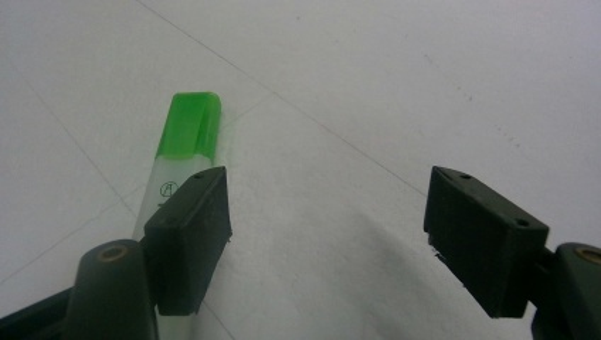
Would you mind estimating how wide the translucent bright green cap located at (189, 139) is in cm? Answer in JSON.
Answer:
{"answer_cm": 2.4}
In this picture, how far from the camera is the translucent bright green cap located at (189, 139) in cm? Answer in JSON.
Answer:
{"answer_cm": 13.7}
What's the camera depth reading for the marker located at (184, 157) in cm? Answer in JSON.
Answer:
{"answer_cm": 13.2}
